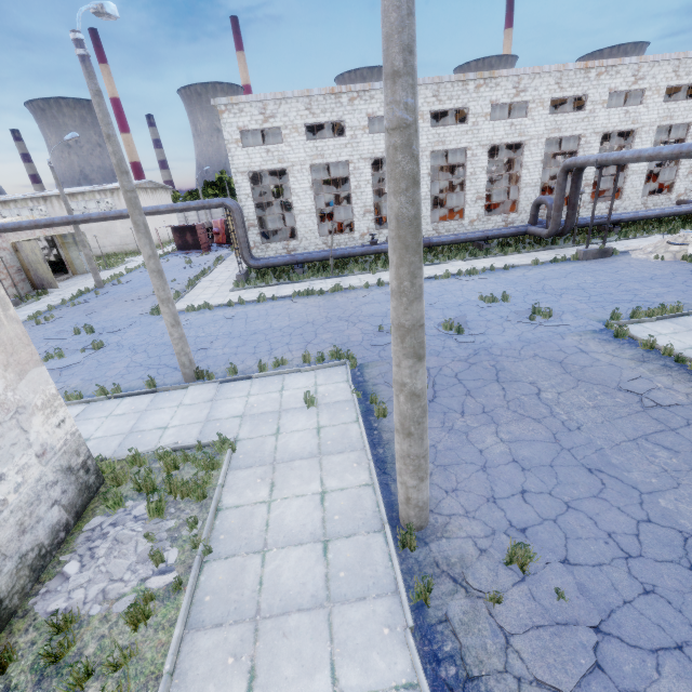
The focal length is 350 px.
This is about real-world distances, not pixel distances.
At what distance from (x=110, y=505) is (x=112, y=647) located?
107 inches

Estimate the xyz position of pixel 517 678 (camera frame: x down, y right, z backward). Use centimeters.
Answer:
(379, 195, -395)

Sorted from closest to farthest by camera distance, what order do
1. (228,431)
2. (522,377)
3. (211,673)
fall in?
1. (211,673)
2. (228,431)
3. (522,377)

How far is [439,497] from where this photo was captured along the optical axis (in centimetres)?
626

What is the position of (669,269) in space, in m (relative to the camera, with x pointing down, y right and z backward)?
(-3.66, 15.56, -16.62)

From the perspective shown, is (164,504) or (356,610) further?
(164,504)

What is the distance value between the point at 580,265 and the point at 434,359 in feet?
44.8

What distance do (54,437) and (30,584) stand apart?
2.31m

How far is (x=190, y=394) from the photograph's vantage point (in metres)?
10.5

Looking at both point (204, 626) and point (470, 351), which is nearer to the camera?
point (204, 626)

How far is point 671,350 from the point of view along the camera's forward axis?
960cm

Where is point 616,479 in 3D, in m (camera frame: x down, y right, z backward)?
(2.40, 4.87, -6.22)

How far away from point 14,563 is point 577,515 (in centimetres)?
889

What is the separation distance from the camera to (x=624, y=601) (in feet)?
14.8

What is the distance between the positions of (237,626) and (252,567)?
31.9 inches

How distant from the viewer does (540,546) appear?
527 centimetres

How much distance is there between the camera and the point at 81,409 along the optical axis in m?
10.4

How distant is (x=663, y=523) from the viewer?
5.39m

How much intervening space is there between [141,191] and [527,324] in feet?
176

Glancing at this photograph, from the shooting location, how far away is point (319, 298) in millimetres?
18312

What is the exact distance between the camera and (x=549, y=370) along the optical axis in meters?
9.70

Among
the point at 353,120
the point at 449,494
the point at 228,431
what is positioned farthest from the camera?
the point at 353,120

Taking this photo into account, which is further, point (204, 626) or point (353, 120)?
point (353, 120)
